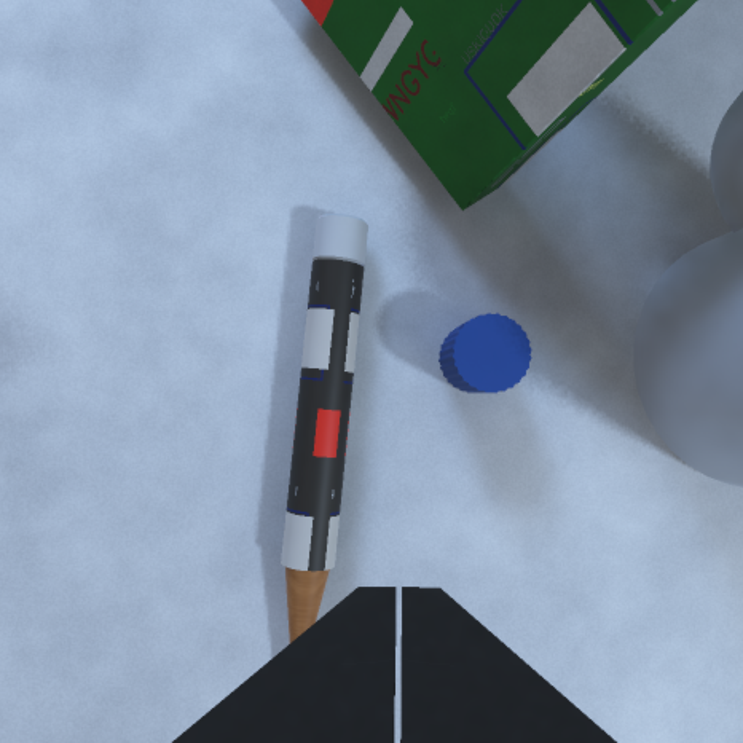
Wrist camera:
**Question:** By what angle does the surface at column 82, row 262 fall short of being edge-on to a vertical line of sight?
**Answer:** about 90 degrees

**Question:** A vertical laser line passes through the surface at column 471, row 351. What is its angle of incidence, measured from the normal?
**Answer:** about 0 degrees

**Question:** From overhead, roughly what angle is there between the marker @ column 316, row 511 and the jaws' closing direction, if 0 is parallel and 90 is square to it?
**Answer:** about 85 degrees

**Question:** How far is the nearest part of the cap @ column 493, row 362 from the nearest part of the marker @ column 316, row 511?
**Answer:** about 2.8 cm

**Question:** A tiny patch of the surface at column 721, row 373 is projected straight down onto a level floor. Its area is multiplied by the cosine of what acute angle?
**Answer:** about 90 degrees

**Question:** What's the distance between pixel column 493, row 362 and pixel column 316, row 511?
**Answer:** about 7.1 cm

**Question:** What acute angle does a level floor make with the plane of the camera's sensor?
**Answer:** about 3 degrees

